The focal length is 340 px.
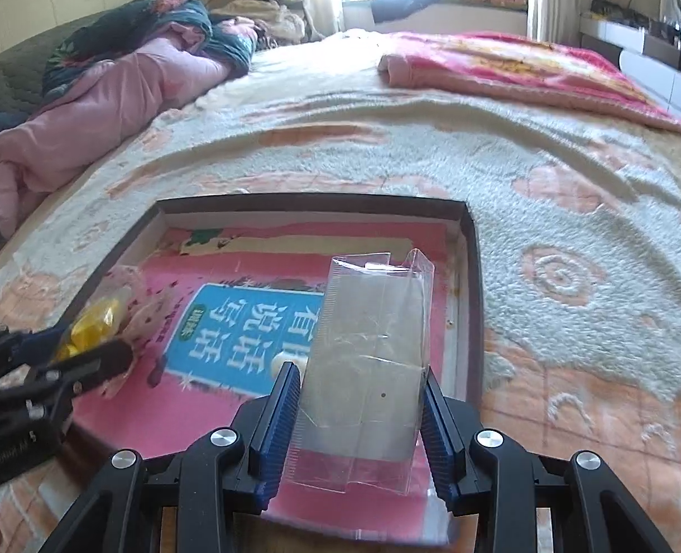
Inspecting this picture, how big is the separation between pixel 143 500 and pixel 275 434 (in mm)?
39

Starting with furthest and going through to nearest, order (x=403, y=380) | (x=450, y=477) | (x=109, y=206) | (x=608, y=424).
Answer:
(x=109, y=206)
(x=608, y=424)
(x=403, y=380)
(x=450, y=477)

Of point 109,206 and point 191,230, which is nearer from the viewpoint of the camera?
point 191,230

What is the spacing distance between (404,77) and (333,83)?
0.19 m

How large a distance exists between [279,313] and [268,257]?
0.07 metres

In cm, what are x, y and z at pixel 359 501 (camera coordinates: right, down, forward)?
(0.8, 11.0, 14.2)

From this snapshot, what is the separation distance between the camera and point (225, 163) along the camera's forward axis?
0.45 m

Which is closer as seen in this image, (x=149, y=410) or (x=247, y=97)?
(x=149, y=410)

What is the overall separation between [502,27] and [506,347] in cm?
270.1

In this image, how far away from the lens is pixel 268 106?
0.60m

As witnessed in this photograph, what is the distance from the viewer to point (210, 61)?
867 millimetres

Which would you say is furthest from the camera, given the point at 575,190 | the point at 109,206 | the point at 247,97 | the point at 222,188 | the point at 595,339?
the point at 247,97

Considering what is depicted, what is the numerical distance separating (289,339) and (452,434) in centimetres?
15.2

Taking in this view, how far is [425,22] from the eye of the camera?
6.371 ft

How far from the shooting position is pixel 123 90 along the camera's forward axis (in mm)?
626

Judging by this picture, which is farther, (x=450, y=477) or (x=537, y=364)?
(x=537, y=364)

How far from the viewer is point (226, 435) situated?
7.5 centimetres

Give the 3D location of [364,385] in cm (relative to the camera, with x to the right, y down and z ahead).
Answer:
(0.7, 3.4, 10.5)

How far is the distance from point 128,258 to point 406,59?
22.38 inches

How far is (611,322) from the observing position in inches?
7.18

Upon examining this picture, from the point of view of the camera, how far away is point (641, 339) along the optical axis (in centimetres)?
16.6

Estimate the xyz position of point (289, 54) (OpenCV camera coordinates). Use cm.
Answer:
(-21.1, -89.0, 116.1)

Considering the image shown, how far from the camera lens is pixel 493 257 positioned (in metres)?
0.25
